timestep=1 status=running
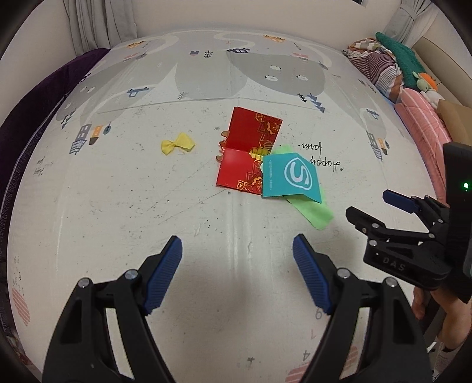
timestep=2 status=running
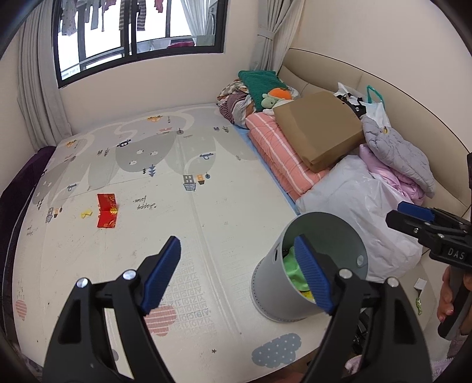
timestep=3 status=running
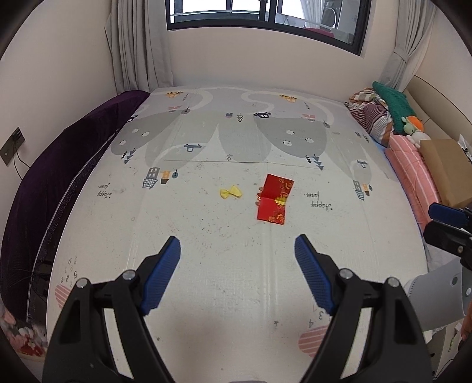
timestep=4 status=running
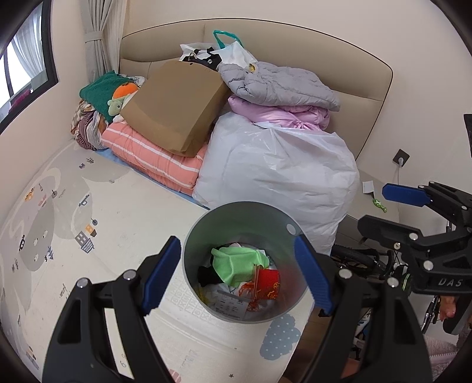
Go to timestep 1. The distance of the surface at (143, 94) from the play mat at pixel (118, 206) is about thirty-three centimetres.
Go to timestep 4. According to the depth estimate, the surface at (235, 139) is forty-six centimetres from the camera.
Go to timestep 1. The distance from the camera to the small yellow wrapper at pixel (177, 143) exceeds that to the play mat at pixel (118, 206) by six centimetres.
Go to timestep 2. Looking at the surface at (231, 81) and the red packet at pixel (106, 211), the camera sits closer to the red packet at pixel (106, 211).
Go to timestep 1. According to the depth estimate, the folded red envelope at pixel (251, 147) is thirty-three centimetres from the camera.
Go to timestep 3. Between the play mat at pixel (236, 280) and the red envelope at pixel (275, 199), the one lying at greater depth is the red envelope.
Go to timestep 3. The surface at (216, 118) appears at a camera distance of eighty-seven centimetres.
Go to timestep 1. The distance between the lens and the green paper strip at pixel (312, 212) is thirty-one centimetres.
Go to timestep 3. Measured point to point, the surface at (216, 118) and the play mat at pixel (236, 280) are seventy-six centimetres apart.
